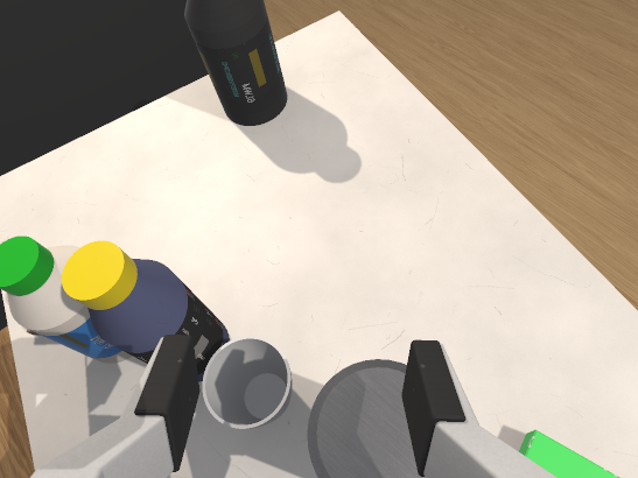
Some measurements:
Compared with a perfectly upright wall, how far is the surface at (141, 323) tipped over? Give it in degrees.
~24 degrees.

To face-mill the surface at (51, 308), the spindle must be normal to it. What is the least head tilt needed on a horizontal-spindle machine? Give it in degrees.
~32 degrees.

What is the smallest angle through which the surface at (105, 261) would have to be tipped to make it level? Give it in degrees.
~0 degrees.

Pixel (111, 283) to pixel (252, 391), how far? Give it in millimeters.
~136 mm.

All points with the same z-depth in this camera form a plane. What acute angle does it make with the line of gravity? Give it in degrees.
~61 degrees.

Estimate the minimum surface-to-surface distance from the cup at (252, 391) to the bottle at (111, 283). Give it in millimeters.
~13 mm.

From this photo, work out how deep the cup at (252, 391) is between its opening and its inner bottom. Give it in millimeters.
~49 mm.

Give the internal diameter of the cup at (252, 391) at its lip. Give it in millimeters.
~47 mm.

